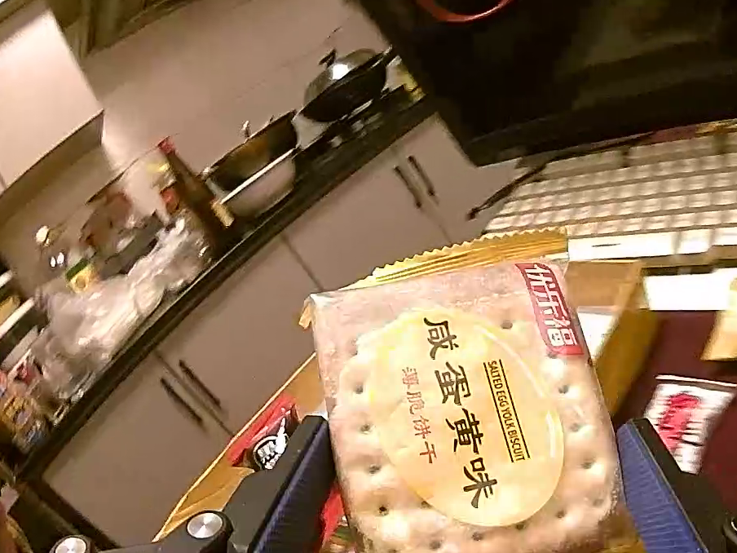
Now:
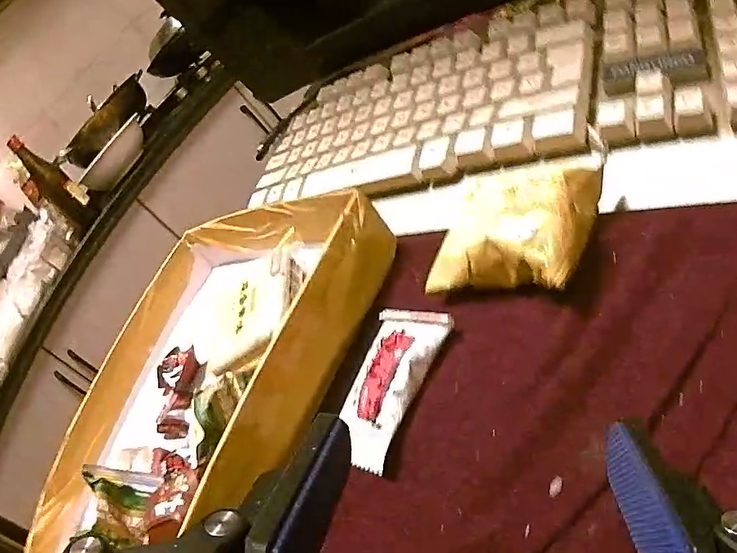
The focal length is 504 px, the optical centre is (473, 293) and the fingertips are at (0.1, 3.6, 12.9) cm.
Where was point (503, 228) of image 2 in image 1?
out of view
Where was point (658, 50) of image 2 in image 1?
out of view
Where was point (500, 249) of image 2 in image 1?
out of view
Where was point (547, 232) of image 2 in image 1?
out of view
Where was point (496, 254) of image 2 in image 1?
out of view
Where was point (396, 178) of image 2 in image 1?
[653, 258]
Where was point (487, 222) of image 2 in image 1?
out of view
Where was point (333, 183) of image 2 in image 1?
[583, 252]
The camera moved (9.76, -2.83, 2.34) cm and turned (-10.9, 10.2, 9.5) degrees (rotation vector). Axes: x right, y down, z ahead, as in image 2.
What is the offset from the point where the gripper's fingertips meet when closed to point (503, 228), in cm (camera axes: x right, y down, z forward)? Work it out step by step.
Match in image 1: out of view, so can't triangulate
Depth ≈ 20.2 cm
Right of the camera = (x − centre x) × depth ÷ focal length = (503 − 473) × 20.2 ÷ 504 = 1.2 cm
Down from the camera = (y − centre y) × depth ÷ focal length = (228 − 293) × 20.2 ÷ 504 = -2.6 cm
Offset = (right, down, depth) − fingertips = (1.2, -2.6, 20.2) − (0.1, 3.6, 12.9) = (1.1, -6.2, 7.3) cm
Would the fingertips close on that exact spot? no
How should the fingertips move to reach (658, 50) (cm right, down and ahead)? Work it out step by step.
Match in image 1: out of view, so can't triangulate
Depth ≈ 22.7 cm
Right of the camera ≈ 9.6 cm
Down from the camera ≈ -12.6 cm
Offset = (right, down, depth) − fingertips = (9.6, -12.6, 22.7) − (0.1, 3.6, 12.9) = (9.5, -16.2, 9.8) cm
Would the fingertips close on that exact spot? no
